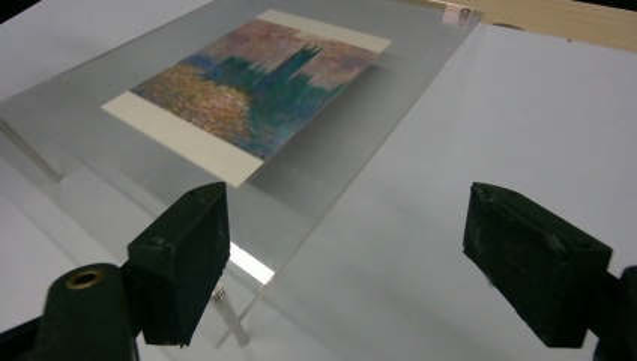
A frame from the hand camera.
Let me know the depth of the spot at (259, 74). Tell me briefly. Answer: It's roughly 23.6 centimeters from the lens.
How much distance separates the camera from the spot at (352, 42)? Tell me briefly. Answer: About 25.8 centimeters from the camera.
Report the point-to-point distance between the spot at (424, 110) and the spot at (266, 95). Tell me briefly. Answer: Roughly 12.4 centimeters in a straight line.
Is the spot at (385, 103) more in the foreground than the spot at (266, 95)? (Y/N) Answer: N
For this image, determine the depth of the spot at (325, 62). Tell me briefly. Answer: It's about 24.1 centimeters away.
